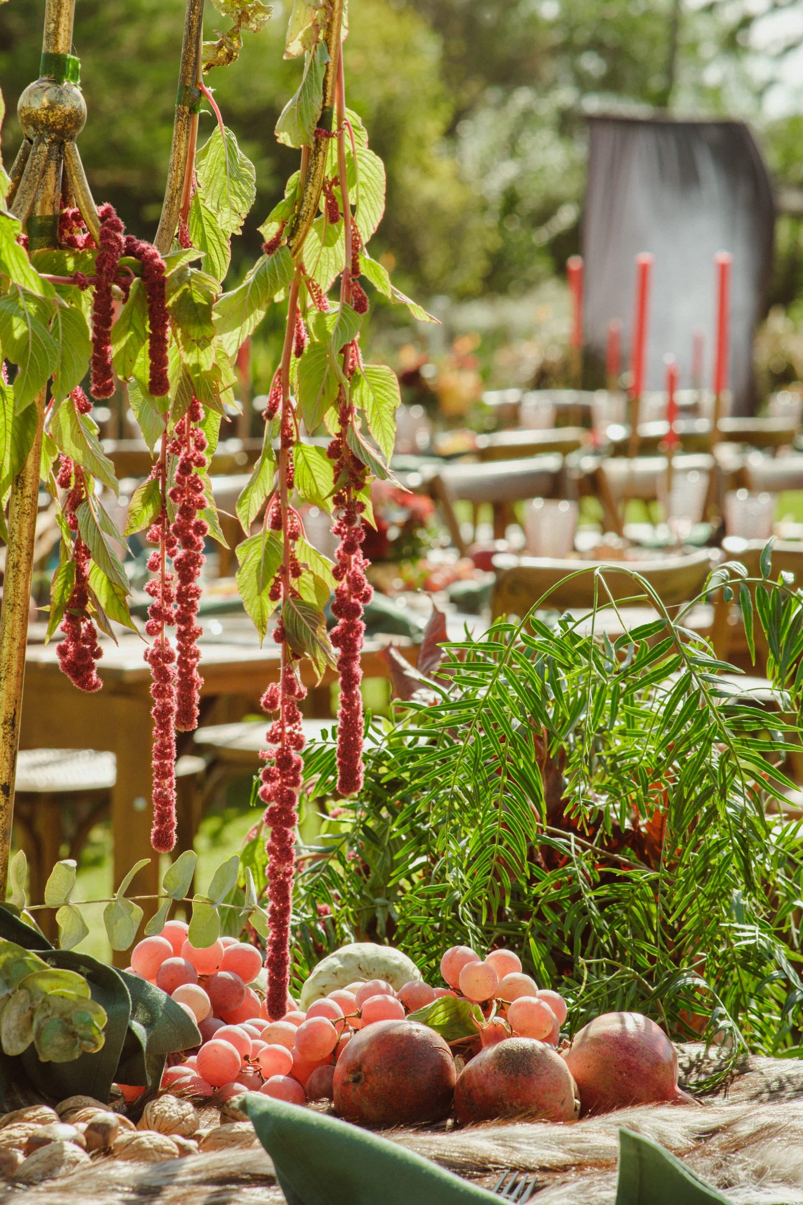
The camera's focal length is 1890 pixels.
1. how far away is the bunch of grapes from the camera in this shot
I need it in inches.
45.6
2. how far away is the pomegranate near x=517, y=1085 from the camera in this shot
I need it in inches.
43.3
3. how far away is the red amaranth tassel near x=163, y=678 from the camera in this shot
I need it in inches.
44.6
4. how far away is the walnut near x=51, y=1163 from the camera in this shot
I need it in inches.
39.6
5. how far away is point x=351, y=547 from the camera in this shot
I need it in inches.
43.2
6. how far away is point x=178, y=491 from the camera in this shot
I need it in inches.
45.0
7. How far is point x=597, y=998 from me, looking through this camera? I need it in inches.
50.3
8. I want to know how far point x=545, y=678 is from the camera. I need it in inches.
52.3
